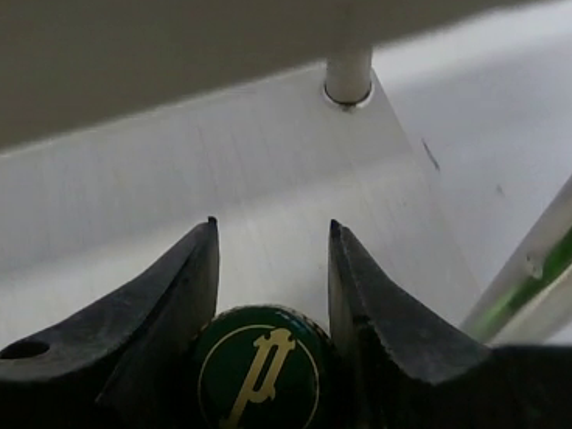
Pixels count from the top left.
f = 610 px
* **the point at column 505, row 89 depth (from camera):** 16.3 inches
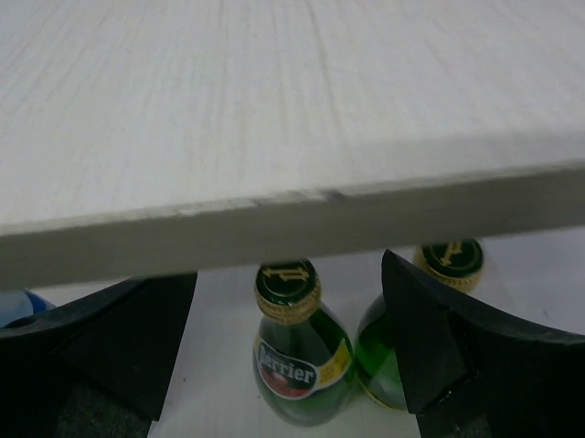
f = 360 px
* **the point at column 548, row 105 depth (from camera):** 2.0 inches
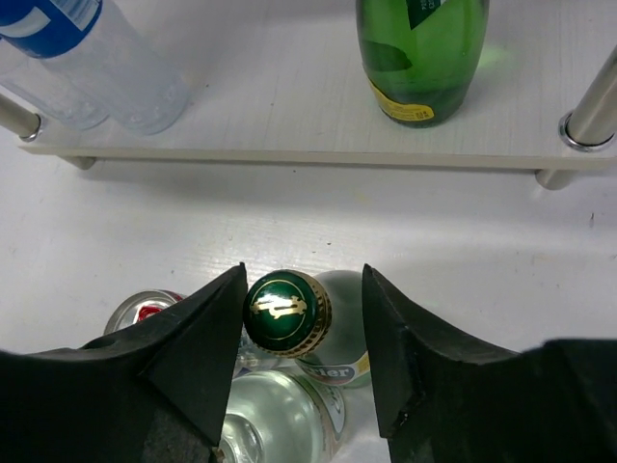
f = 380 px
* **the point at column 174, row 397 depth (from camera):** 3.0 inches
